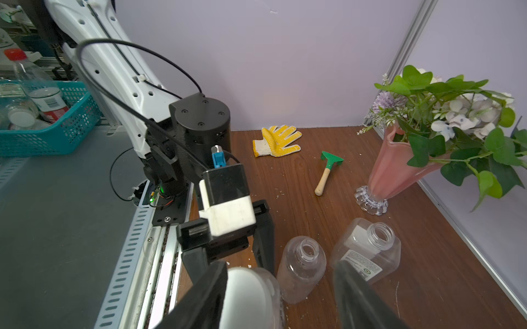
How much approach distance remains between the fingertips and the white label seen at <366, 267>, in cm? Around 17.0 cm forward.
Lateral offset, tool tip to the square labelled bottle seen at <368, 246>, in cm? It comes to 16.2 cm right.
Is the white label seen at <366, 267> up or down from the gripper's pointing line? The gripper should go down.
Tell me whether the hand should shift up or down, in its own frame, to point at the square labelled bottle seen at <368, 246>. Shift down.
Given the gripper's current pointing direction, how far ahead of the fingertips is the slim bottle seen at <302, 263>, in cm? Close to 12.4 cm.
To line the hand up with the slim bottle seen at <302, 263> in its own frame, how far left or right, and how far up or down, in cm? It's 4.4 cm right and 15.7 cm down in the gripper's frame.
